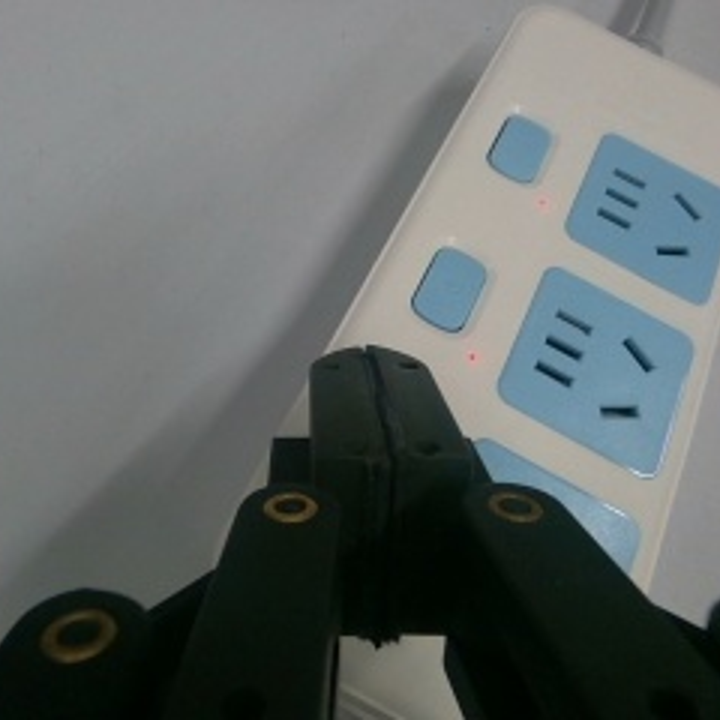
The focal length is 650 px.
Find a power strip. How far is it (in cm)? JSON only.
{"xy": [547, 283], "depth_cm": 13.5}
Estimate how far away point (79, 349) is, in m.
0.146
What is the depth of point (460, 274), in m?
0.134
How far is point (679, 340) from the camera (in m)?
0.133
